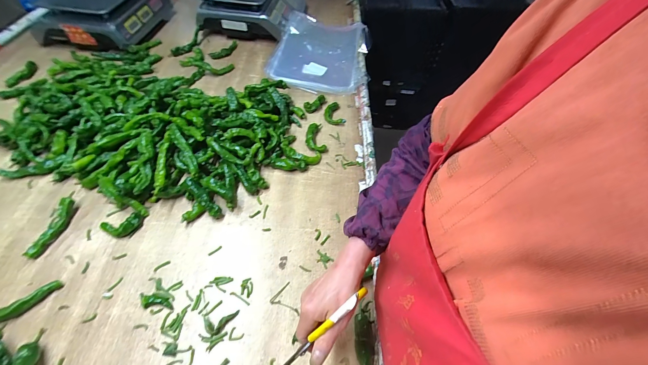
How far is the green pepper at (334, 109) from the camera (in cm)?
79.3
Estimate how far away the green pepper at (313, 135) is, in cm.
72.8
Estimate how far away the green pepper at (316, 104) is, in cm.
80.8
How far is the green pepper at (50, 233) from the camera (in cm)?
54.8
